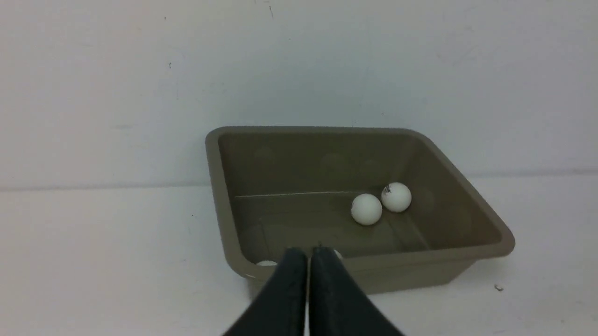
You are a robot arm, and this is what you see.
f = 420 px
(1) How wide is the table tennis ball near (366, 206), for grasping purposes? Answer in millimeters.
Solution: Maybe 40 mm.
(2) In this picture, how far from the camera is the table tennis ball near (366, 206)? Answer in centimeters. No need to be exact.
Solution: About 55 cm.
